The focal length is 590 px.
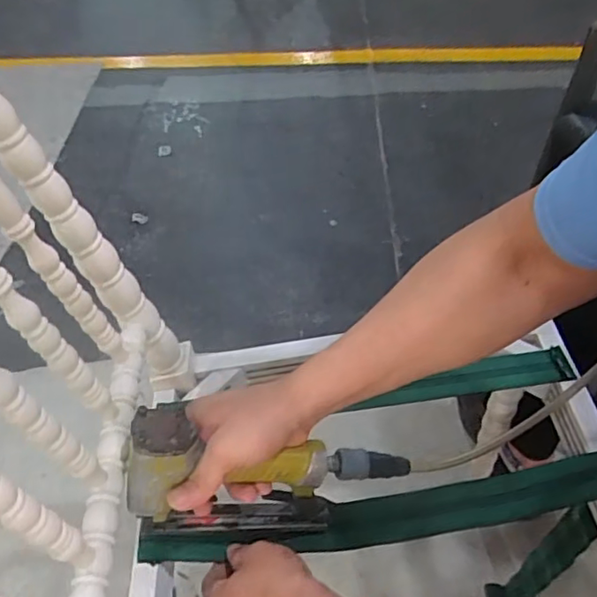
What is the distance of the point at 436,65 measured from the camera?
2093mm

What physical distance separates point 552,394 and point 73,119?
6.227 feet

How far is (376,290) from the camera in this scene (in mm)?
1362

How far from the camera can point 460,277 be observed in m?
0.454

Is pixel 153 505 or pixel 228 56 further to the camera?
pixel 228 56

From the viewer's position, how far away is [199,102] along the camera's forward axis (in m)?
2.091

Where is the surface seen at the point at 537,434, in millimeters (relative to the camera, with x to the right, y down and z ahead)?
(424, 241, 1042)

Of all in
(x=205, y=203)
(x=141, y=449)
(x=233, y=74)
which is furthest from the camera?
(x=233, y=74)

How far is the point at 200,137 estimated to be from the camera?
1944 millimetres

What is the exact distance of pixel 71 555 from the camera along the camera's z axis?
1.326 ft

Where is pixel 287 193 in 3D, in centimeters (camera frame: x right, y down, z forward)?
(-3.2, -29.8, 167.4)

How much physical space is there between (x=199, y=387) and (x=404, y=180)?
1.185 meters

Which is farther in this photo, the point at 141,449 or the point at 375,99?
the point at 375,99

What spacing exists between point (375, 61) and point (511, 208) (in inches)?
74.62

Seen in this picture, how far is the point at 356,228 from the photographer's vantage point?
154.4 cm

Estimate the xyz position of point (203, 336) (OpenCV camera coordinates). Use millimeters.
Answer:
(-209, 85, 1291)

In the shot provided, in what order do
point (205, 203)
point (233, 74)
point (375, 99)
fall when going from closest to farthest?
1. point (205, 203)
2. point (375, 99)
3. point (233, 74)

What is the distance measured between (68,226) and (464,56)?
1956mm

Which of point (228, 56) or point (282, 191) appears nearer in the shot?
point (282, 191)

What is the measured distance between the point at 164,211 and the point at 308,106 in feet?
2.283

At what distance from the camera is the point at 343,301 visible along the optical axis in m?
1.347

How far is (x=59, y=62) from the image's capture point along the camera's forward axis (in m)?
2.277

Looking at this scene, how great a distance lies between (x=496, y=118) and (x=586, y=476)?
150.0 centimetres
